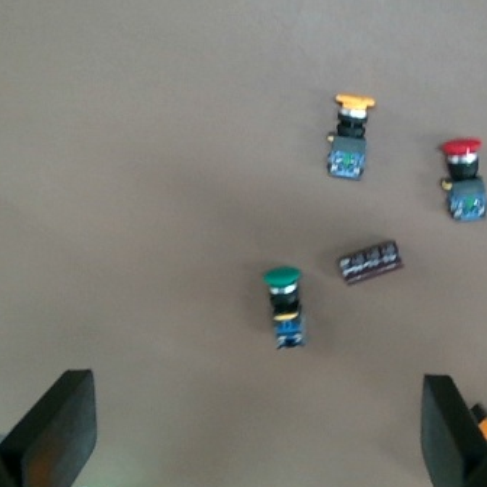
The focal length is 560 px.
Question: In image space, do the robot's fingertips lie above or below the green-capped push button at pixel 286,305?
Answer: below

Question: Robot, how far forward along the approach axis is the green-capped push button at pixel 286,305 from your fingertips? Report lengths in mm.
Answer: 399 mm

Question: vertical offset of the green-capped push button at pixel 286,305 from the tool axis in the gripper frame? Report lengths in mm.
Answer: down 110 mm

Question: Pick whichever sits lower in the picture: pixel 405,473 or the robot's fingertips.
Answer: pixel 405,473

